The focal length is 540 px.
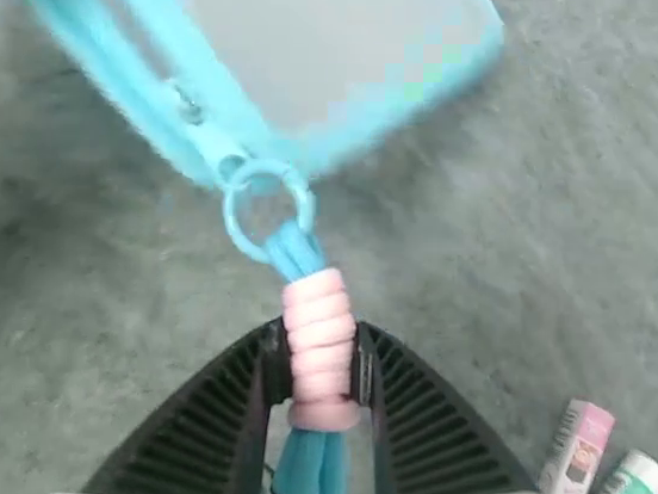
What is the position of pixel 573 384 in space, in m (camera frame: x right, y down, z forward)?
(0.123, 0.069, 0.263)

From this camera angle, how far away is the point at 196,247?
9.61 inches

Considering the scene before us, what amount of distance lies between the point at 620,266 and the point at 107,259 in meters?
0.253

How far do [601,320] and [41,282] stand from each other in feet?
0.869

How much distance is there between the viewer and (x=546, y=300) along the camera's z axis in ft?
0.880

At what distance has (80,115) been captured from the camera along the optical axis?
24.5 centimetres

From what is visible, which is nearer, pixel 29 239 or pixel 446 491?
pixel 446 491

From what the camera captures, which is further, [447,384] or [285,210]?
[285,210]

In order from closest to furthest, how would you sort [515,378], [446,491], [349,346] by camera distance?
[446,491] < [349,346] < [515,378]

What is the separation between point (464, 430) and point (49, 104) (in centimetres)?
22.9

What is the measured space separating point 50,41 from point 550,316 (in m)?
0.268

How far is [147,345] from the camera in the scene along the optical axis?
0.770 feet

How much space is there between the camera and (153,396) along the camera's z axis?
0.761 ft

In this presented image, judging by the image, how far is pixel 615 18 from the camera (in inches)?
12.14

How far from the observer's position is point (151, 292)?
0.781 feet

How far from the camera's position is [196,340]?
23.8cm

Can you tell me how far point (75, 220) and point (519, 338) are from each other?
0.212 m

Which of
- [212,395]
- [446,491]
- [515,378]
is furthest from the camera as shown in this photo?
[515,378]

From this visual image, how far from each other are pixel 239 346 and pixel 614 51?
0.292 metres

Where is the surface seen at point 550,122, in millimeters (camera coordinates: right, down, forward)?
(120, -68, 287)

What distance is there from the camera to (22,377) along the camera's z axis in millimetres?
225

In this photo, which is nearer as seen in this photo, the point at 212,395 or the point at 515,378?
the point at 212,395

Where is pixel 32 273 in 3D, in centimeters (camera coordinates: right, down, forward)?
(-12.3, 1.1, 23.2)
